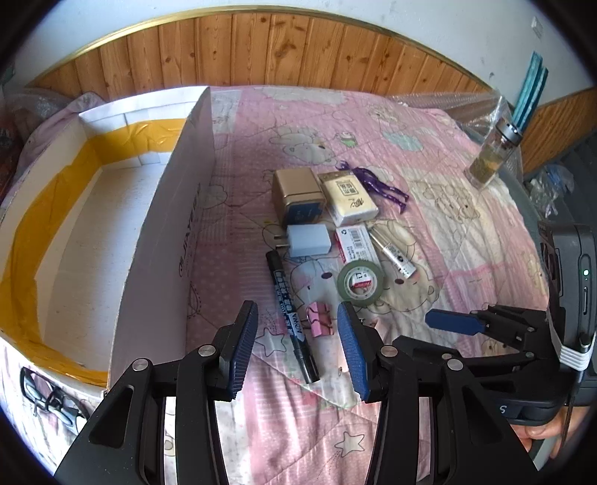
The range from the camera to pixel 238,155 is 0.329 m.
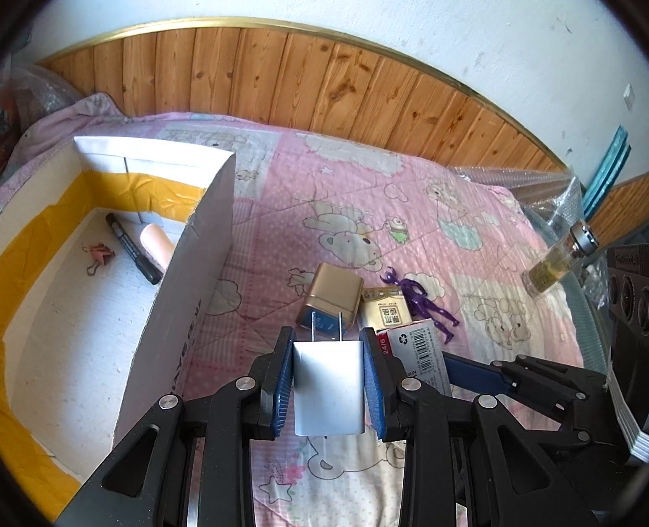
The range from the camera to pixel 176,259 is 0.132 m.
